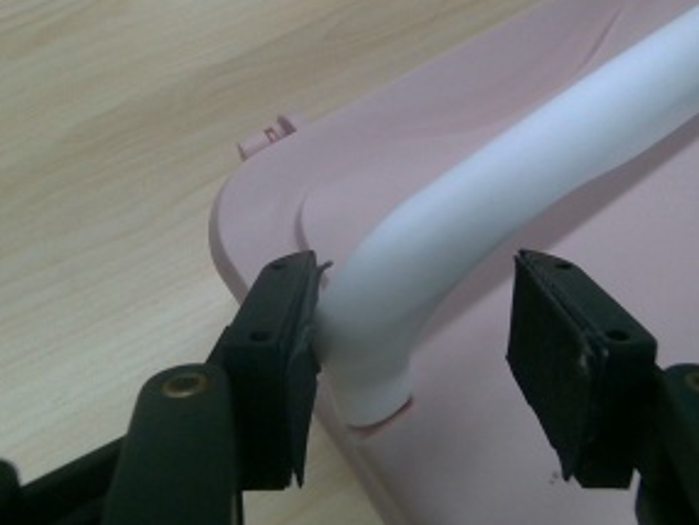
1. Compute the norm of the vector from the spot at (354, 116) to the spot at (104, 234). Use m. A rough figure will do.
0.18 m
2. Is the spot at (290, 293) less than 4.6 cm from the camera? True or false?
false
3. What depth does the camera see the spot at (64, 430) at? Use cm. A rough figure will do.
26 cm
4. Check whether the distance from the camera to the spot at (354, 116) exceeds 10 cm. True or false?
true
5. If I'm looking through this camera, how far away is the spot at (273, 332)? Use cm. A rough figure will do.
8 cm
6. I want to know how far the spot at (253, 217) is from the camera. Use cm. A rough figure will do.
15 cm
